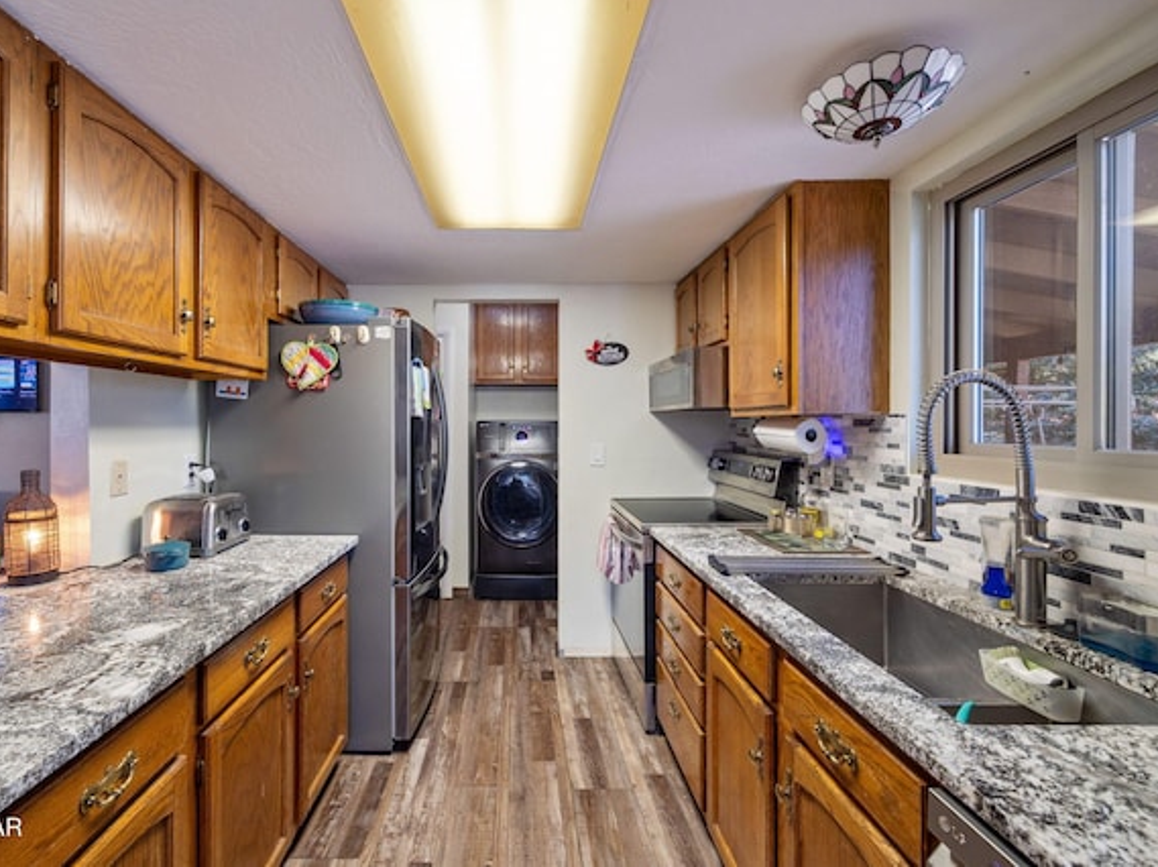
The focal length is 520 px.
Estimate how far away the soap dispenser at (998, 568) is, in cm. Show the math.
Edge pixels: (998, 516), (998, 607)
Actual size ≈ 21.1 cm
Size in pixels = 607 - 516 = 91 px
Depth = focal length * actual size / size in pixels = 520 * 21.1 / 91 = 120.6 cm
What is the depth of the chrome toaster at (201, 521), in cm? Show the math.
Edge pixels: (141, 525), (250, 525)
Actual size ≈ 36.0 cm
Size in pixels = 250 - 141 = 109 px
Depth = focal length * actual size / size in pixels = 520 * 36.0 / 109 = 171.7 cm
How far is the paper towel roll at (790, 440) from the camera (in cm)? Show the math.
Edge pixels: (753, 426), (827, 446)
Actual size ≈ 27.9 cm
Size in pixels = sqrt((827 - 753)^2 + (446 - 426)^2) = 77 px
Depth = focal length * actual size / size in pixels = 520 * 27.9 / 77 = 188.4 cm
